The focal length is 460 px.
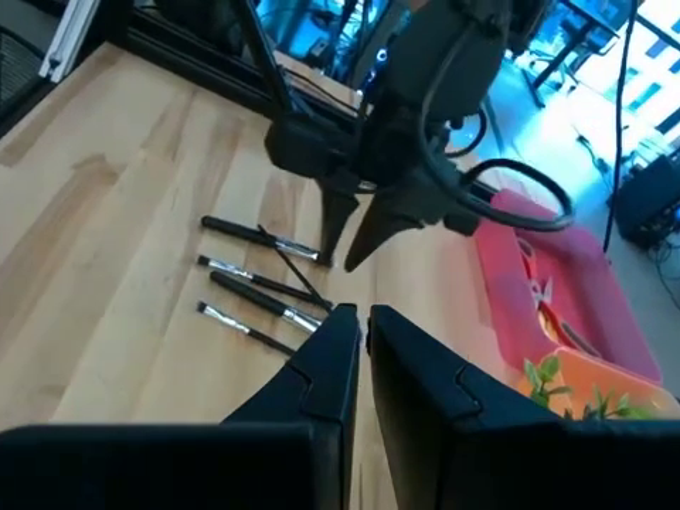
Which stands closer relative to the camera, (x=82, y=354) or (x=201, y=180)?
(x=82, y=354)

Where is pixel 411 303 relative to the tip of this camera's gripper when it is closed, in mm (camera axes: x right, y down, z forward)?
(70, 36, 403)

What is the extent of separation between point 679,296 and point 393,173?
367.1 centimetres

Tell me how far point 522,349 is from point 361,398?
8.37 inches

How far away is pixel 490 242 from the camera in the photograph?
0.629 meters

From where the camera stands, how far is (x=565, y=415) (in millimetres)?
362

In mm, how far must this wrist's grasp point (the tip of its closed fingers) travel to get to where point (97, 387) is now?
270

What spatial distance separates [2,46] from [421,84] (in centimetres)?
98.4

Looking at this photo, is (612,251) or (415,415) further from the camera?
(612,251)

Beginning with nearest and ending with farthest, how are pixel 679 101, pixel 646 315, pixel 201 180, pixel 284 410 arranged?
pixel 284 410 → pixel 201 180 → pixel 646 315 → pixel 679 101

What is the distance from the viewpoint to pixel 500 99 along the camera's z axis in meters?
3.999

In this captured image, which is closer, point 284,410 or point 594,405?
point 284,410

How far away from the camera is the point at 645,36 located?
3.864 metres

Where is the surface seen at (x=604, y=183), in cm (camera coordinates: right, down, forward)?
(220.8, -59.9, 389.7)

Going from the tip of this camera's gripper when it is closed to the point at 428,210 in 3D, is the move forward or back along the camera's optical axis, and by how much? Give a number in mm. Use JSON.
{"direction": "forward", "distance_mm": 229}

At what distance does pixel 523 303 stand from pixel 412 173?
0.283 m

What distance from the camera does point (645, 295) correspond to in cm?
297.7

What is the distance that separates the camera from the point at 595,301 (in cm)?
66.1

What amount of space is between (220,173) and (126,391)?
0.831ft

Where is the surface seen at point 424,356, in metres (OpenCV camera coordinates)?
(0.014, 0.017, 0.078)

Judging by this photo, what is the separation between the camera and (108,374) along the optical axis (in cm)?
31.4

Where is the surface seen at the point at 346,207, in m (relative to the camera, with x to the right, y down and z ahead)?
(0.005, -0.037, 0.361)

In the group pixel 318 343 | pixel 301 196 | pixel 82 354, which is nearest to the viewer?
pixel 318 343

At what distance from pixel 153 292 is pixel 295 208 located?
195 millimetres

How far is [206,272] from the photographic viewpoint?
1.327ft

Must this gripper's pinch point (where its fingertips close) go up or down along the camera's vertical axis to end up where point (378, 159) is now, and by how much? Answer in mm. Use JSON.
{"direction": "up", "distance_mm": 88}

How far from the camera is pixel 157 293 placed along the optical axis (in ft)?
1.213
